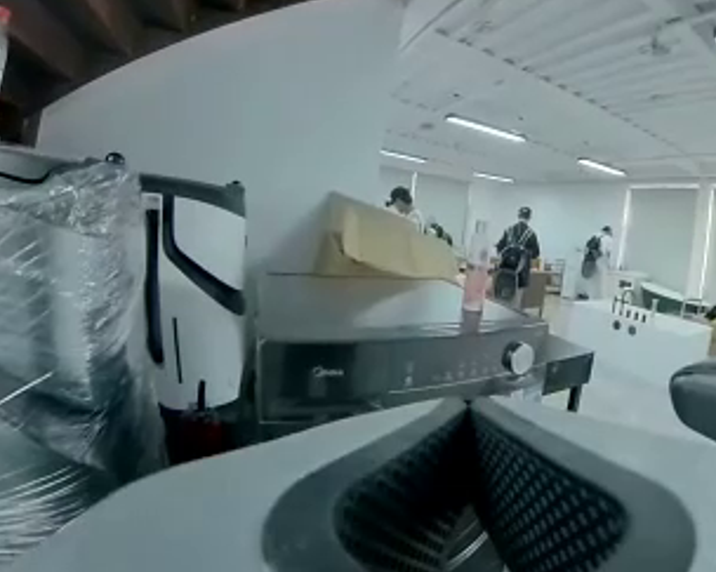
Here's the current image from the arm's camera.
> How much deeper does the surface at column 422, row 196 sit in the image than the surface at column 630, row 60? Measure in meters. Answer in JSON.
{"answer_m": 3.17}
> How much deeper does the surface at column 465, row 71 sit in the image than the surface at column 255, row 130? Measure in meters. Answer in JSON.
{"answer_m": 1.24}
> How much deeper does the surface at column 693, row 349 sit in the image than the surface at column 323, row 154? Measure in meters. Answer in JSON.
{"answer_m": 0.58}
